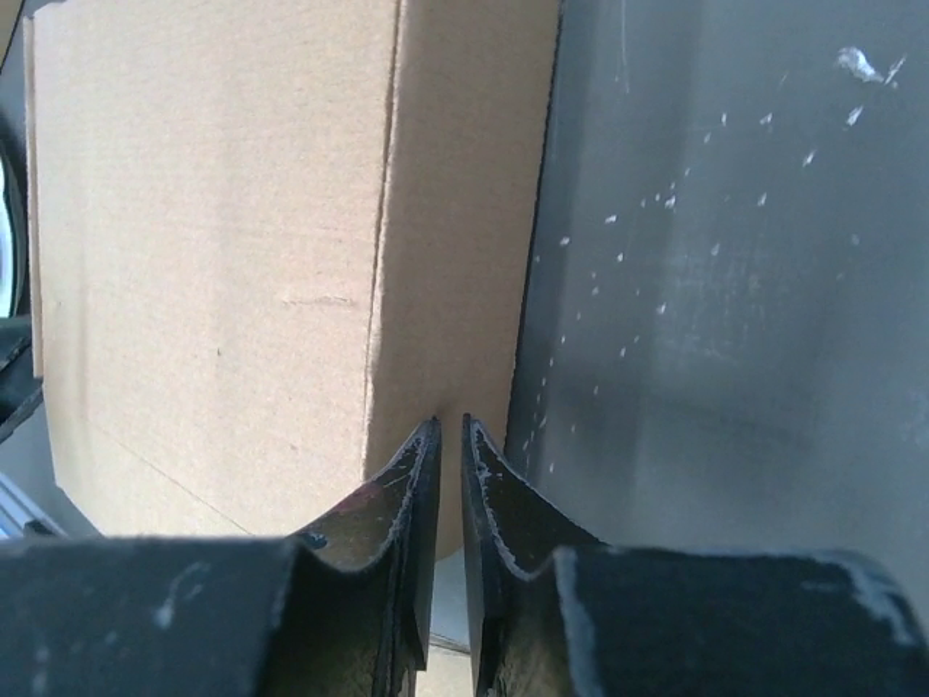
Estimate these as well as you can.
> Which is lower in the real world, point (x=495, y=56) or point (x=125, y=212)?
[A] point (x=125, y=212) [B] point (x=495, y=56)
[B] point (x=495, y=56)
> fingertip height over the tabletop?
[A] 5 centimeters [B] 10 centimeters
[A] 5 centimeters
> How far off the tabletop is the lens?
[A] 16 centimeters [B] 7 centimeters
[A] 16 centimeters
